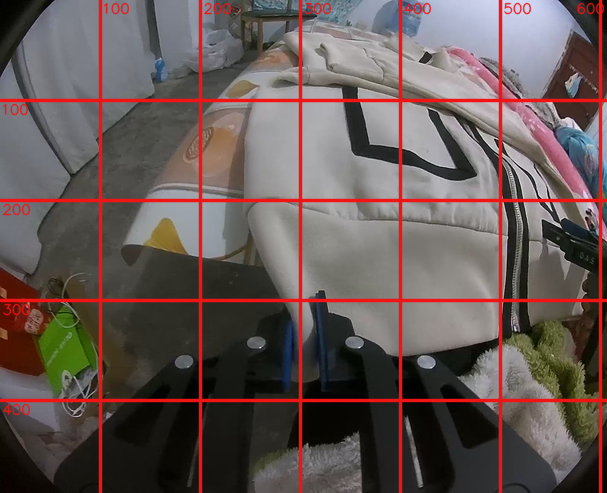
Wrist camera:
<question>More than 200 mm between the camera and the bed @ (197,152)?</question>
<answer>no</answer>
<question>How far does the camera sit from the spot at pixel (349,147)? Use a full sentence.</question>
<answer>The z-distance from the camera to the spot at pixel (349,147) is 160 mm.</answer>
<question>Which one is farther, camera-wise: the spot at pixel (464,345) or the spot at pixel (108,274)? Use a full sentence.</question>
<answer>From the camera's viewpoint, the farther of the spot at pixel (464,345) and the spot at pixel (108,274) is the spot at pixel (108,274).</answer>
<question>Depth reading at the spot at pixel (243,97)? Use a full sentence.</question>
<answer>Relative to the camera, the spot at pixel (243,97) sits at a depth of 191 mm.</answer>
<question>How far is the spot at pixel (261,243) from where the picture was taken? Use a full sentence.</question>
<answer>The spot at pixel (261,243) has a depth from the camera of 119 mm.</answer>
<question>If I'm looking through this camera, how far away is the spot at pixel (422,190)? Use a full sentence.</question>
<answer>Looking through the camera, the spot at pixel (422,190) is about 147 mm away.</answer>
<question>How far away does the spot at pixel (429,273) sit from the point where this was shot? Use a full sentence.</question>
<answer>The spot at pixel (429,273) sits 134 mm from the camera.</answer>
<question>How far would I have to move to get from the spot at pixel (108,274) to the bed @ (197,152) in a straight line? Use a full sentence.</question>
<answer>The segment joining the spot at pixel (108,274) and the bed @ (197,152) has a length of 677 mm.</answer>
